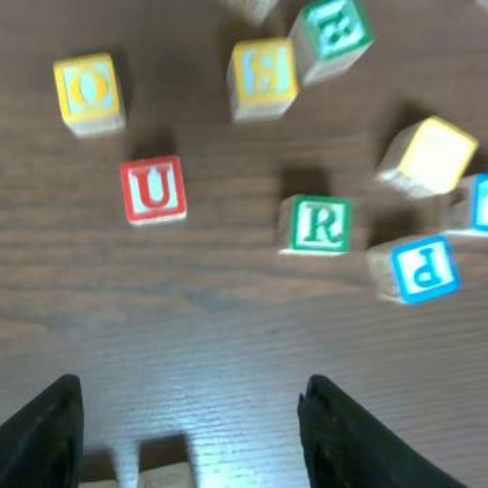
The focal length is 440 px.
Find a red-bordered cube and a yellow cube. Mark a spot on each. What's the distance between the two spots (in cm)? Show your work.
Red-bordered cube: at (153, 190), depth ≈ 22.0 cm
Yellow cube: at (87, 86), depth ≈ 21.8 cm
Offset in the image plane ≈ 6.1 cm
Depth offset = 22.0 - 21.8 = 0.2 cm
Distance = √(offset in the image plane² + depth offset²) = √(6.1² + 0.2²) = 6.1 cm
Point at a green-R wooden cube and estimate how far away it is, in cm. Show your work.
Position in the image: (313, 216)
Opposite edges: (280, 223), (350, 228)
Size in the image = √((350 - 280)² + (228 - 223)²) = 70 px
Real size ≈ 3.5 cm
Depth = focal length × real size / size in the image = 440 × 3.5 / 70 = 22.0 cm
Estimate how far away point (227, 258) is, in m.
0.251
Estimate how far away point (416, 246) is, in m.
0.222
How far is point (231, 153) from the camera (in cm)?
25.1
